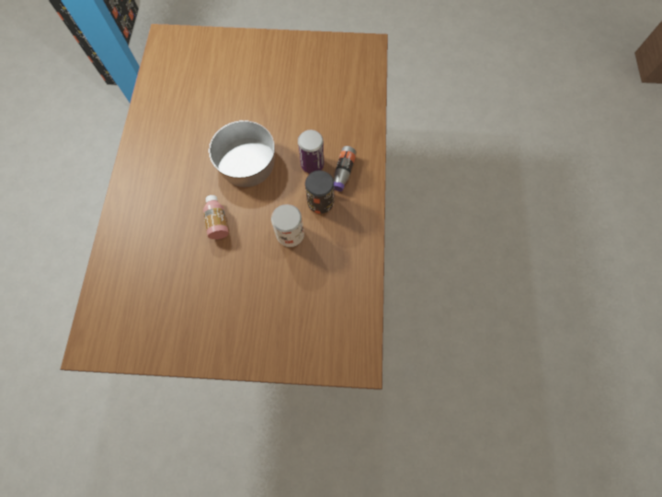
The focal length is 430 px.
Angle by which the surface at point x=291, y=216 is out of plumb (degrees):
90 degrees
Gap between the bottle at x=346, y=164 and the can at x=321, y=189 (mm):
10 mm
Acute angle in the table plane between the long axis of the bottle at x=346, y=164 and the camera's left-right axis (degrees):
74 degrees
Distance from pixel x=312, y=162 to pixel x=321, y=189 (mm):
115 mm
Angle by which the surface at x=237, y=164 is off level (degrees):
0 degrees
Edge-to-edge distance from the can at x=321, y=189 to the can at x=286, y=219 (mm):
51 mm
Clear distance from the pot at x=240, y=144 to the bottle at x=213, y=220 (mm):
56 mm
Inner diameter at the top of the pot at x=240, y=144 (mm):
171 mm
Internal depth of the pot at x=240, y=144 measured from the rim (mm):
67 mm
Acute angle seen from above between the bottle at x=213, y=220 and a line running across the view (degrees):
75 degrees
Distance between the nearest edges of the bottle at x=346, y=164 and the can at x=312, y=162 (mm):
37 mm
